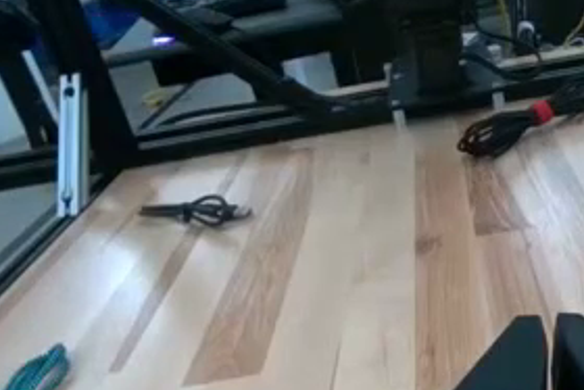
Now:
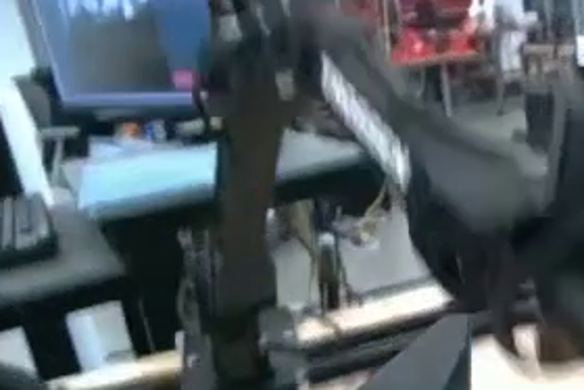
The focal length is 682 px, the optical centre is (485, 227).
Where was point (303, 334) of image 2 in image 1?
[500, 62]
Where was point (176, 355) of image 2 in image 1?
[384, 79]
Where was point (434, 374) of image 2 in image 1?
on the gripper
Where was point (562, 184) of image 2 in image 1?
moved
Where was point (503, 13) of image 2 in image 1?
out of view
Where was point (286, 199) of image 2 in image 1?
out of view
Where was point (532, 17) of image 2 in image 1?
out of view
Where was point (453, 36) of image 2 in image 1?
out of view
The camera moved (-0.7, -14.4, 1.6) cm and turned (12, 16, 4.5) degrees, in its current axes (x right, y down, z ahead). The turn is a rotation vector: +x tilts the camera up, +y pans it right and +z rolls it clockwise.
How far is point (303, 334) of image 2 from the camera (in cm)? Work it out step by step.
In image 1: (500, 62)
Lens distortion: small
Corrected for the turn = (500, 62) rotated by (-12, -16, -4.5) degrees = (300, 212)
Parallax in y = 212 − 334 = -122 px
Pixels from centre = 212 − 227 = -15 px
Depth = (focal length × move down − pixels from centre × move ahead) / parallax = (682 × (-14.4) − (-15) × 1.6) / (-122) = (-9820.8 − (-24)) / (-122) = -9796.8 / (-122) = 80.3 cm
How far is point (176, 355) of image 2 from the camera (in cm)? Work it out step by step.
In image 1: (384, 79)
Lens distortion: small
Corrected for the turn = (384, 79) rotated by (-12, -16, -4.5) degrees = (173, 235)
Parallax in y = 235 − 355 = -120 px
Pixels from centre = 235 − 227 = 8 px
Depth = (focal length × move down − pixels from centre × move ahead) / parallax = (682 × (-14.4) − 8 × 1.6) / (-120) = (-9820.8 − 12.8) / (-120) = -9833.6 / (-120) = 81.9 cm
